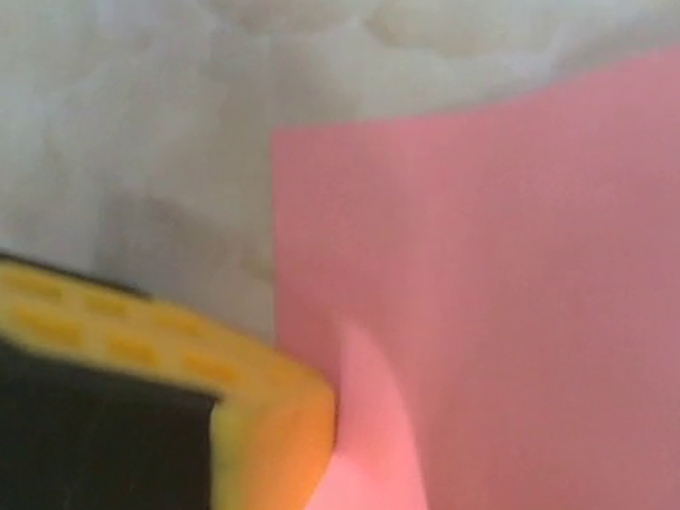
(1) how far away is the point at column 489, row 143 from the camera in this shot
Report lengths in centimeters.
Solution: approx. 11.5 centimeters
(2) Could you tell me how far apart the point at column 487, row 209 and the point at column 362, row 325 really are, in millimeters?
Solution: approx. 28 millimeters
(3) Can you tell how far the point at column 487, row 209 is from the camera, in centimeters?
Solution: approx. 11.6 centimeters
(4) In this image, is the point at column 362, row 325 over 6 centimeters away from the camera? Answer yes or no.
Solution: yes
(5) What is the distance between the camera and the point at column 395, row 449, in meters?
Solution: approx. 0.125 meters
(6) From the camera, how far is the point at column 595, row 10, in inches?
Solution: approx. 4.2 inches
